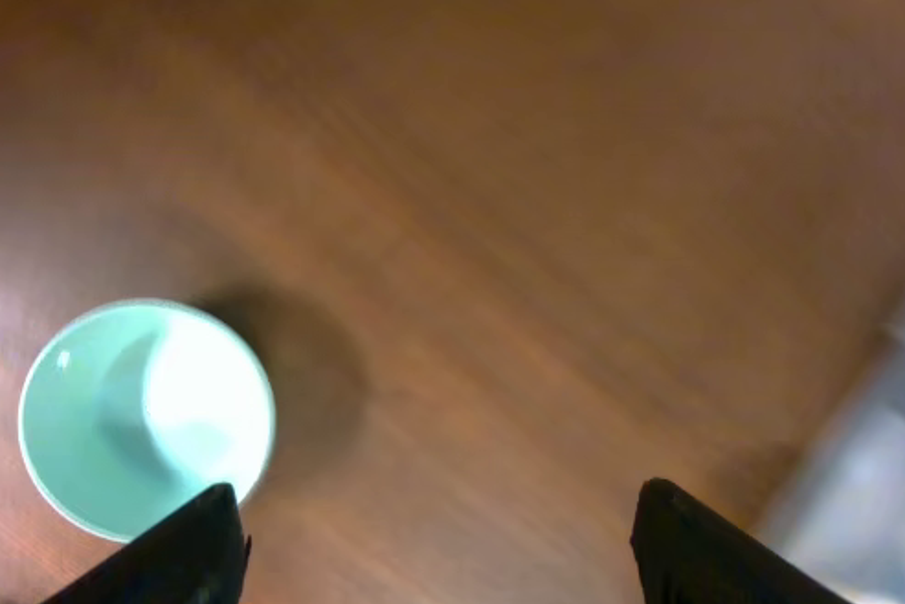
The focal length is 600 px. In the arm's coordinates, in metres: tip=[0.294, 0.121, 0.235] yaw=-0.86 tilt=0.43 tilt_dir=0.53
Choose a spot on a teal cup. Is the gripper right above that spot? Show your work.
Teal cup: pixel (147, 421)
Spot straight below the gripper: (407, 346)
Offset right in the picture ≈ -0.147 m
Offset up in the picture ≈ -0.044 m
Picture right, in the arm's axes = (cos(yaw), sin(yaw)) = (cos(-0.86), sin(-0.86)) = (0.652, -0.758)
Picture up, in the arm's axes = (-sin(yaw), cos(yaw)) = (0.758, 0.652)
Move = offset right * picture right + offset up * picture up = -0.147 * (0.652, -0.758) + (-0.044) * (0.758, 0.652) = (-0.129, 0.083) m
New position = tip + move = (0.294, 0.121) + (-0.129, 0.083) = (0.165, 0.204) m
Distance to move = sqrt((-0.129)^2 + 0.083^2) = 0.153 m
Lined up (within 0.02 m)? 0.153 >= 0.02, so no
